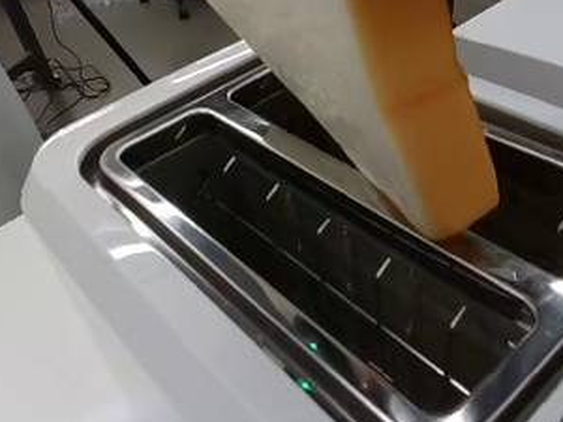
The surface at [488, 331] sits 14 cm from the camera.
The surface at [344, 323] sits 19 cm from the camera.
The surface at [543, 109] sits 18 cm from the camera.
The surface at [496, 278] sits 14 cm from the camera.
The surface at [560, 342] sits 12 cm from the camera.
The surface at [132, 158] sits 20 cm from the camera.
